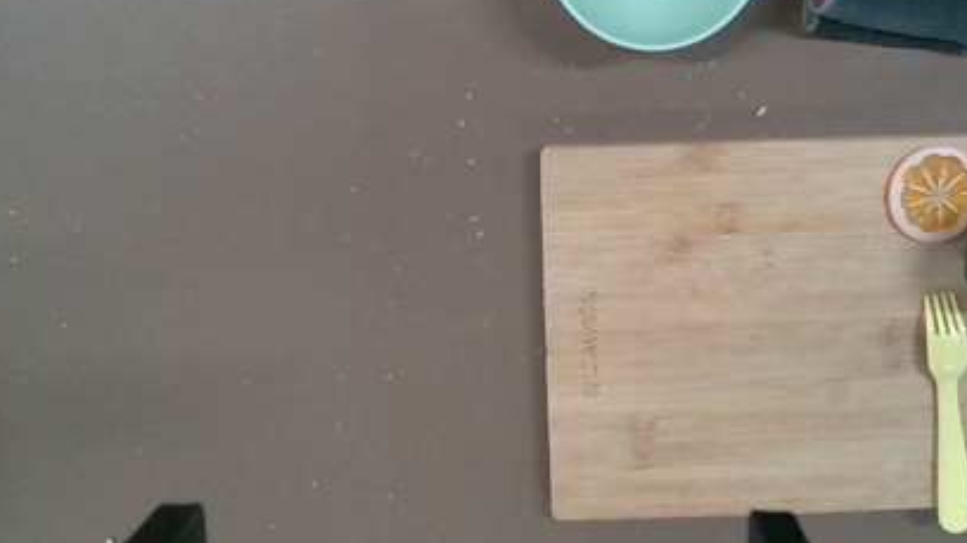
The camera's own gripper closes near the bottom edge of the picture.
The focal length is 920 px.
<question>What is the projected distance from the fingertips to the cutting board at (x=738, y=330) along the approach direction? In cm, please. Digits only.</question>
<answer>38.7</answer>
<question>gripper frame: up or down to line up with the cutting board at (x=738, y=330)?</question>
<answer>down</answer>
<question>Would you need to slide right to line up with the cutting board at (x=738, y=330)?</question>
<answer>yes</answer>
